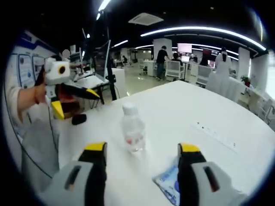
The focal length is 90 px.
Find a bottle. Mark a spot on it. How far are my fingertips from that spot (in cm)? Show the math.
Where the fingertips would meet: pixel (148, 141), depth ≈ 12.8 cm
Bottle: pixel (132, 129), depth ≈ 19.5 cm
Forward = object depth - fingertip depth = 19.5 - 12.8 = 6.7 cm
Right of the fingertips ≈ -3.1 cm
Down from the fingertips ≈ -0.1 cm
Total distance = sqrt(forward^2 + right^2 + down^2) = sqrt(6.7^2 + (-3.1)^2 + (-0.1)^2) = 7.4 cm
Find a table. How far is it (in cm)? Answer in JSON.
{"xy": [180, 107], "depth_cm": 48.3}
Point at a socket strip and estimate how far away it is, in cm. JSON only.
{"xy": [215, 135], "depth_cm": 27.7}
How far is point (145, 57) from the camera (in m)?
5.069
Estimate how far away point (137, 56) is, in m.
5.147
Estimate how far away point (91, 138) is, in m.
0.312
